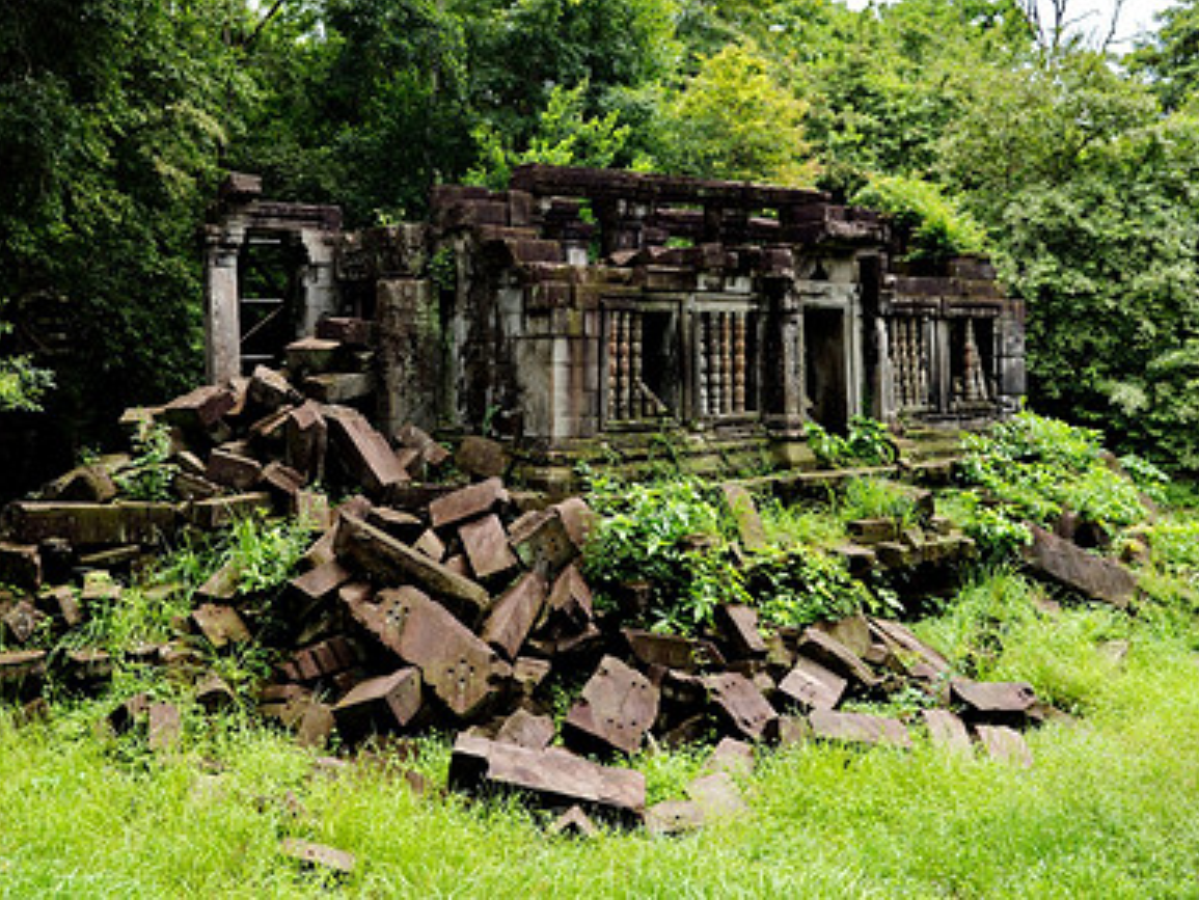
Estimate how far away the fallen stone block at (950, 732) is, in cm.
553.9
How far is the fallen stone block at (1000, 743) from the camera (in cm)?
548.0
